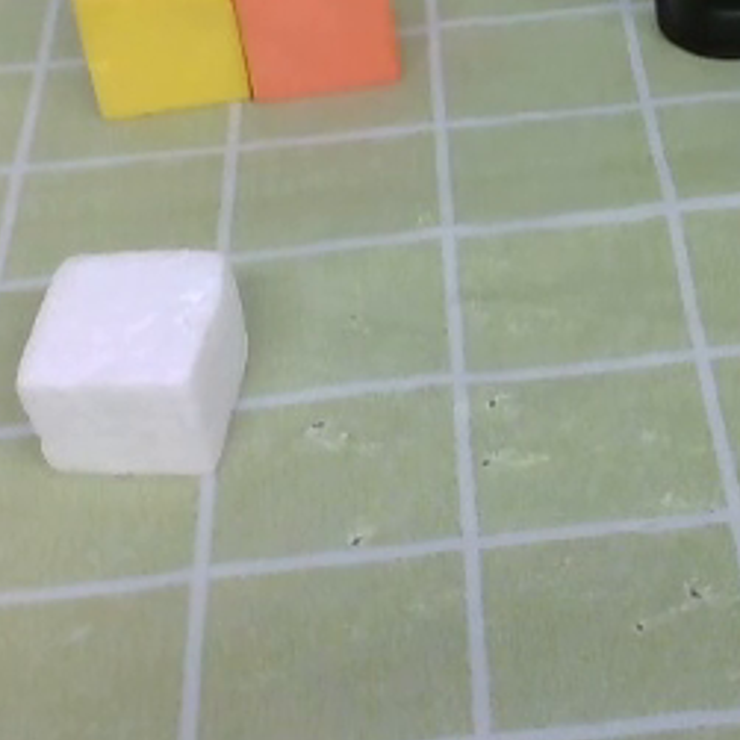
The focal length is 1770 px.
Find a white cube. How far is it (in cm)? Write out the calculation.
Location: (131, 370)
Opposite edges: (22, 362), (243, 362)
Size in pixels = 243 - 22 = 221 px
Real size ≈ 4.3 cm
Distance from the camera = focal length · real size / size in pixels = 1770 · 4.3 / 221 = 34.4 cm
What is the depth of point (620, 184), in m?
0.414
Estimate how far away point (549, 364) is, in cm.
36.8
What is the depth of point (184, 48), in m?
0.434
